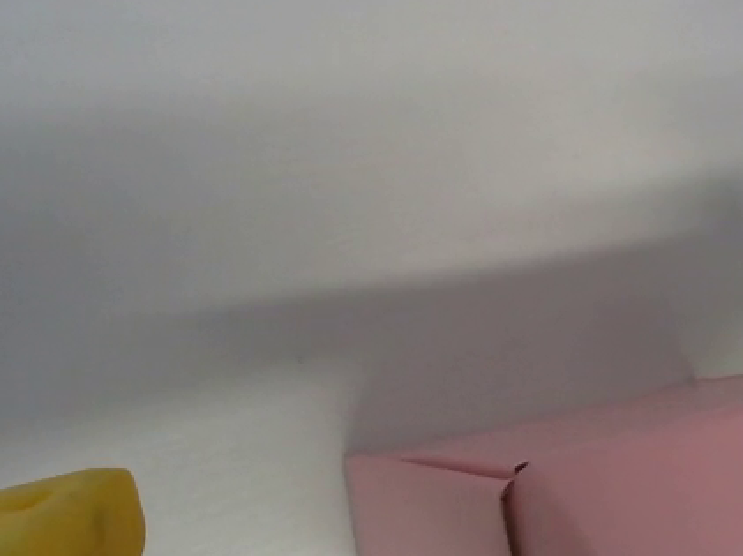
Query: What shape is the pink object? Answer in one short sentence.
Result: It is boxy, with straight edges and flat folded sides.
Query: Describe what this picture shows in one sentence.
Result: A pink box-like object sits at the lower right on a pale surface crossed by soft shadows, with part of something yellow at the lower left corner.
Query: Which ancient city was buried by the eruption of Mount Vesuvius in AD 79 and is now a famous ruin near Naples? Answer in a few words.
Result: The Roman city of Pompeii
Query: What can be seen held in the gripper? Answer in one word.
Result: Nothing
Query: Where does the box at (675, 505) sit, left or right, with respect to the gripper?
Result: right
